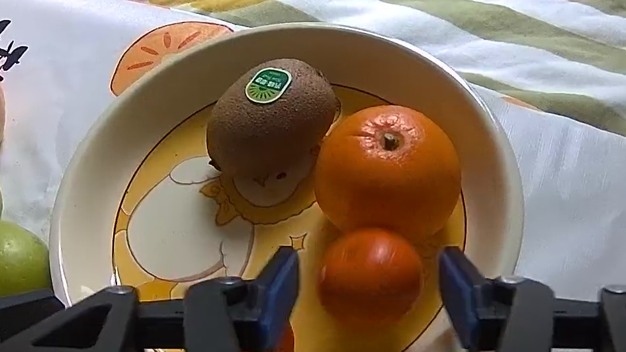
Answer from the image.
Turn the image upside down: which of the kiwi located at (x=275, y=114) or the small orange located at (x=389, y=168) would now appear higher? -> the small orange
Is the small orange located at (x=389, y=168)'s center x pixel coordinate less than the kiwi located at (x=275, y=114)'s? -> no
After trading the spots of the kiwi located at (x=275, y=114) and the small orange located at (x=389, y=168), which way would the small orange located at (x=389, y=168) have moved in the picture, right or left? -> left
